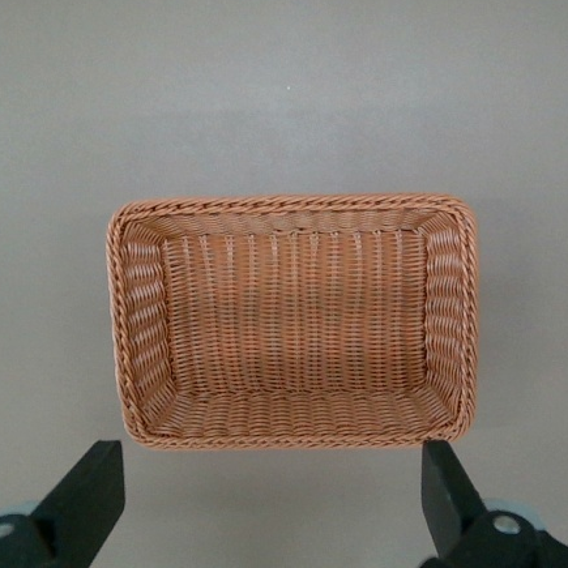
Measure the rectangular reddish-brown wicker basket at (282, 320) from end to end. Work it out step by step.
Physical size: about 33.9 cm
Edge pixels: (113, 324), (475, 319)
Size in the image = sqrt((475 - 113)^2 + (324 - 319)^2) = 362 px
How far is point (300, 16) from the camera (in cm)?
50.3
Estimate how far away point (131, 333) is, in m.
0.482
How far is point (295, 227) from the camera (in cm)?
51.5
